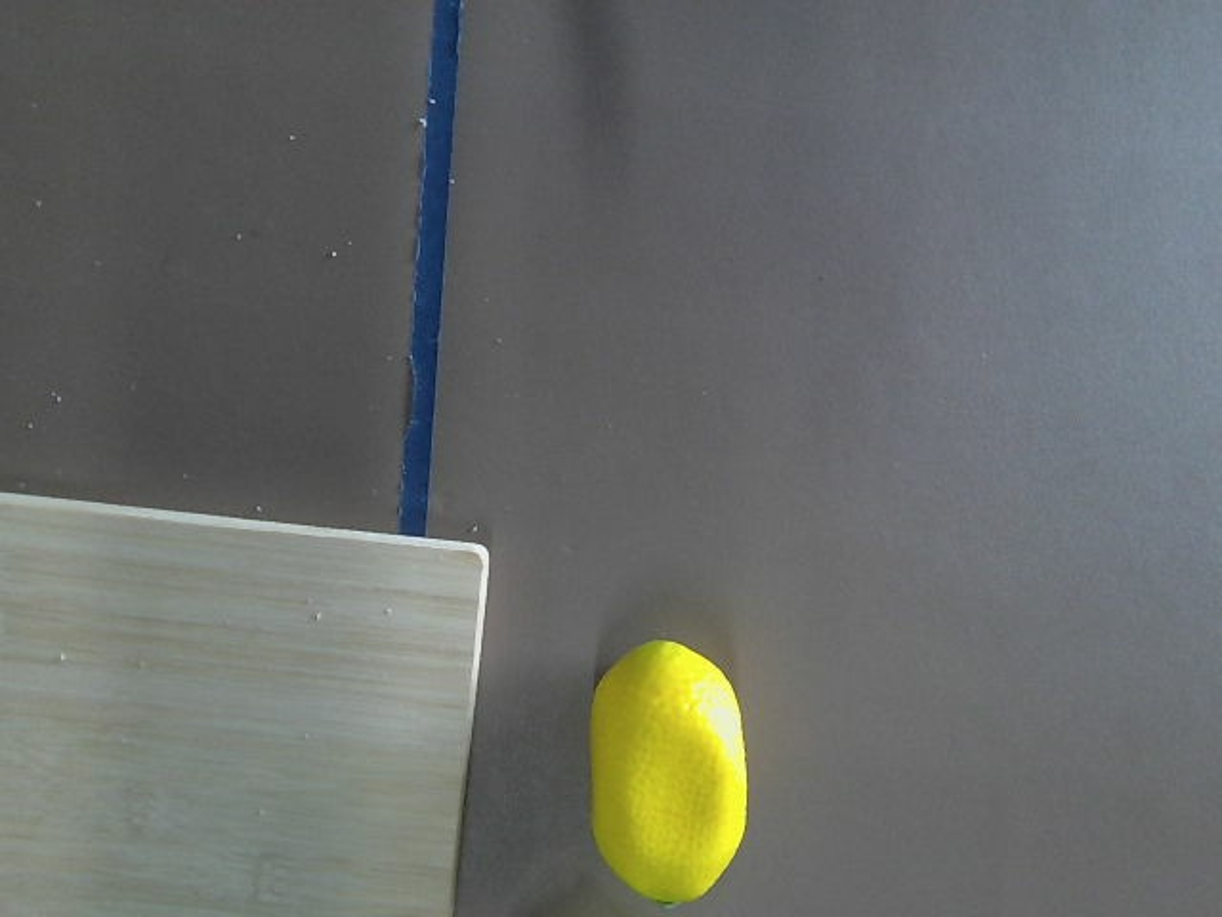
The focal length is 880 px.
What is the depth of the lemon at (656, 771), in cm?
29.5
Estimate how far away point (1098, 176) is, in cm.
32.6
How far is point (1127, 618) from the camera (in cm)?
33.4
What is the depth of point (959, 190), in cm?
32.5
